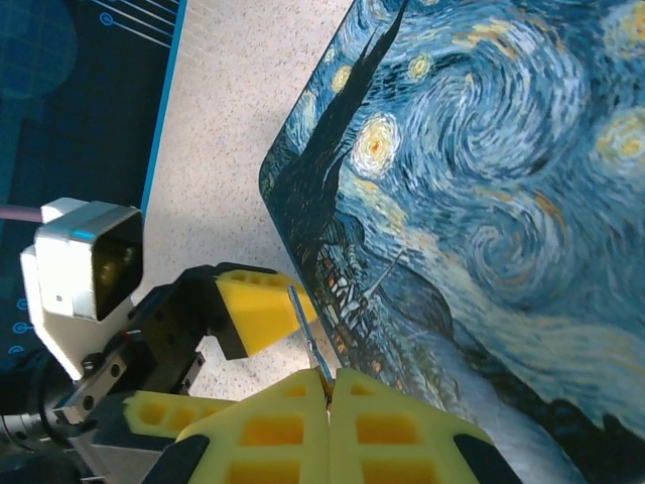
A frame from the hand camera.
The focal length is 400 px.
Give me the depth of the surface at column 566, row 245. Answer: Close to 89 millimeters.
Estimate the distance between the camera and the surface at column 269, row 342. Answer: The camera is 247 millimeters from the surface at column 269, row 342.
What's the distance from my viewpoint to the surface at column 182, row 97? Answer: It's roughly 545 millimeters from the lens.
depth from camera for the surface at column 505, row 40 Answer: Around 107 millimeters.
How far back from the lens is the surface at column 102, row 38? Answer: The depth is 598 millimeters.
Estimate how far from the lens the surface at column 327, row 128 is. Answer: 162 millimeters, roughly.
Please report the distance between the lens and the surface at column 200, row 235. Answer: Depth: 435 millimeters.
